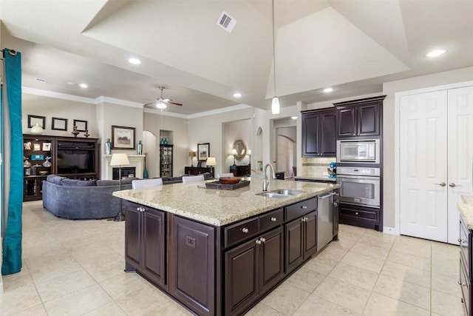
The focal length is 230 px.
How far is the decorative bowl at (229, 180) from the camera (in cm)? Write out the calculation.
Edge pixels: (218, 181), (241, 179)
True size ≈ 31.6 cm
Size in the image = √((241 - 218)² + (181 - 179)²) = 23 px
Distance = focal length × true size / size in the image = 230 × 31.6 / 23 = 316.0 cm
